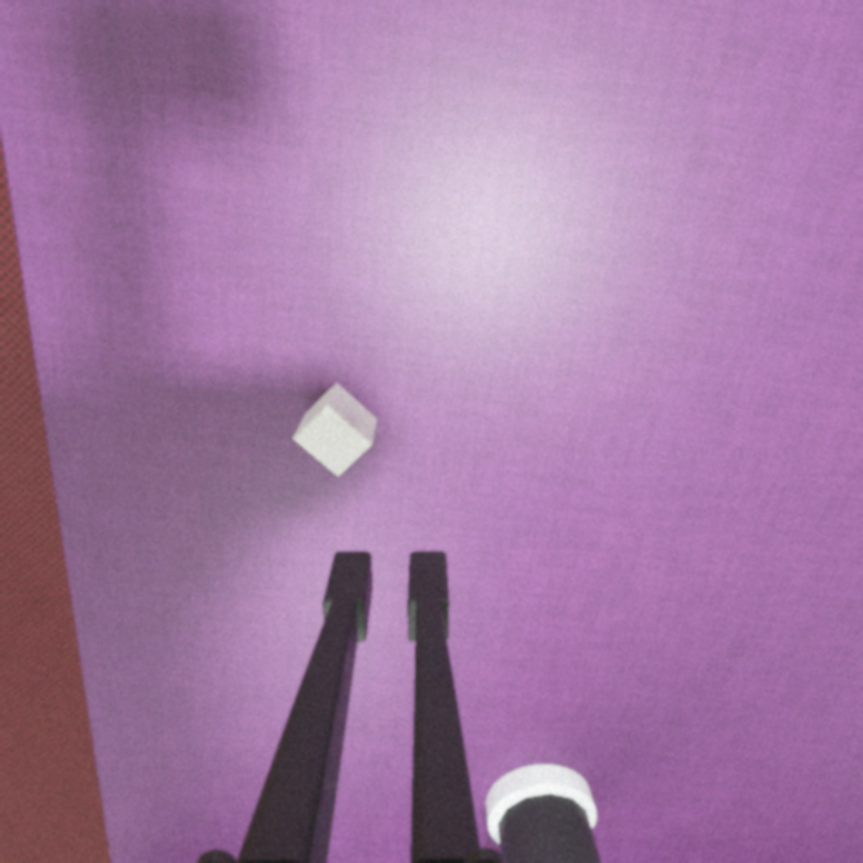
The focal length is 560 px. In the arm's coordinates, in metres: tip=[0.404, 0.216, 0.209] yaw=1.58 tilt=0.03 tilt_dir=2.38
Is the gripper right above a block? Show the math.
Block: pixel (336, 429)
Where the gripper would land: (402, 373)
Gap right in the image: about -0.035 m
Gap up in the image: about -0.020 m
Image right, in the arm's axes = (cos(yaw), sin(yaw)) = (cos(1.58), sin(1.58)) = (-0.009, 1.000)
Image up, in the arm's axes = (-sin(yaw), cos(yaw)) = (-1.000, -0.009)
Move = gap right * image right + gap up * image up = -0.035 * (-0.009, 1.000) + (-0.020) * (-1.000, -0.009) = (0.020, -0.035) m
Target = tip + move = (0.404, 0.216) + (0.020, -0.035) = (0.424, 0.181) m
Length of the move = sqrt(0.020^2 + (-0.035)^2) = 0.040 m
Lined up (within 0.02 m)? 0.040 >= 0.02, so no
